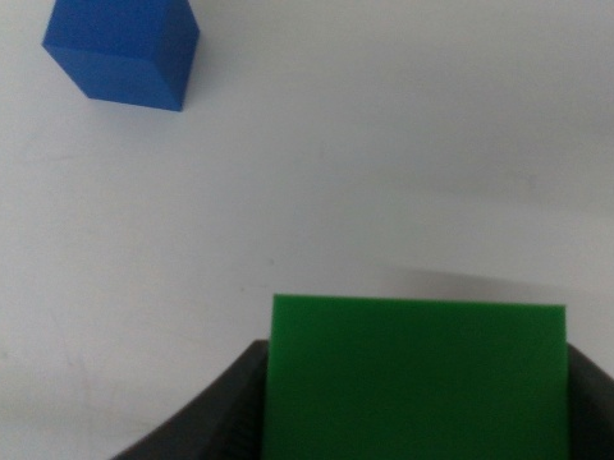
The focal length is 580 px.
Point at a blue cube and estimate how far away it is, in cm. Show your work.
Position in the image: (120, 42)
Edges: (45, 35), (192, 57)
Apparent size = √((192 − 45)² + (57 − 35)²) = 149 px
Real size ≈ 6.9 cm
Depth = focal length × real size / apparent size = 580 × 6.9 / 149 = 26.9 cm
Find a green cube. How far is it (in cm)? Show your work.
Position in the image: (409, 378)
Edges: (267, 377), (566, 377)
Apparent size = 566 − 267 = 299 px
Real size ≈ 5.2 cm
Depth = focal length × real size / apparent size = 580 × 5.2 / 299 = 10.1 cm
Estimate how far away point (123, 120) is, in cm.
31.0
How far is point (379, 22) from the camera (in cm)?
33.6
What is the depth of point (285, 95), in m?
0.319
